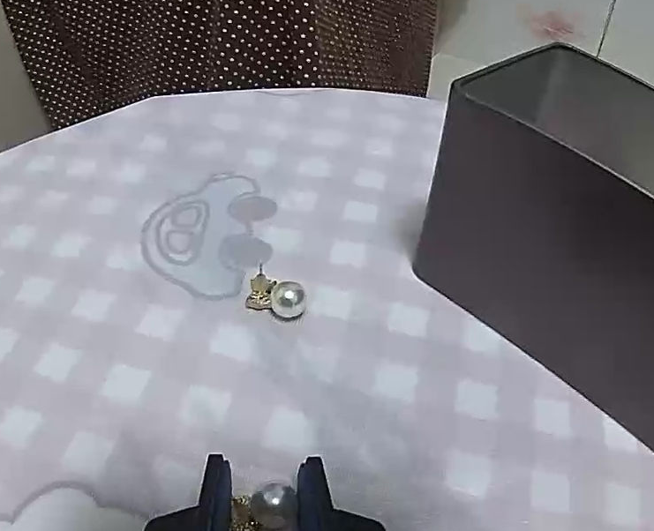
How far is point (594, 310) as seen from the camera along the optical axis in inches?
5.43

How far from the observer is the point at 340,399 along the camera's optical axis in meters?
0.145

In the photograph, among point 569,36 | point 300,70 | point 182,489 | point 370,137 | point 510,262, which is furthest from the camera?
point 569,36

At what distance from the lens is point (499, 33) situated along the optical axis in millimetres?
1141

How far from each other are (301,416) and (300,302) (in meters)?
0.039

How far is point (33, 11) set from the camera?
0.660 m

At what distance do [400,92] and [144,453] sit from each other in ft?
2.651

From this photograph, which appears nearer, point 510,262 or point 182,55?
point 510,262

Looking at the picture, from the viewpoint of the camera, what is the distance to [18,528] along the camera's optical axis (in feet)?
0.349

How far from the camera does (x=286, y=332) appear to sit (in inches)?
6.32

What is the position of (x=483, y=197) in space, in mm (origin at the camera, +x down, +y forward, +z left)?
(-20, 149, -44)

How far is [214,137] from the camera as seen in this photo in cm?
24.0

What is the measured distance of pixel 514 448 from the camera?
13.8cm

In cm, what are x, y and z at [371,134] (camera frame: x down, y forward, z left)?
(-6.1, 24.9, -2.1)

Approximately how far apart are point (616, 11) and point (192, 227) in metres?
1.194

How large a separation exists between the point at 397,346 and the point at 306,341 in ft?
0.089

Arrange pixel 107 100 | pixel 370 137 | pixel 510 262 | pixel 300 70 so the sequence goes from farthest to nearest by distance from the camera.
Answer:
pixel 107 100
pixel 300 70
pixel 370 137
pixel 510 262

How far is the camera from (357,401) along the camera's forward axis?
14.5 cm

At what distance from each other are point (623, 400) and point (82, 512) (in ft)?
0.500

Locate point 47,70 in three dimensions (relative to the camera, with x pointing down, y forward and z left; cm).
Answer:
(-31.5, 72.2, 41.5)

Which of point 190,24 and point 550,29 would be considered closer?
point 190,24

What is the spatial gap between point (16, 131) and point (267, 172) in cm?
72.2

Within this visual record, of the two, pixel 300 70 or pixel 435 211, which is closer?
pixel 435 211
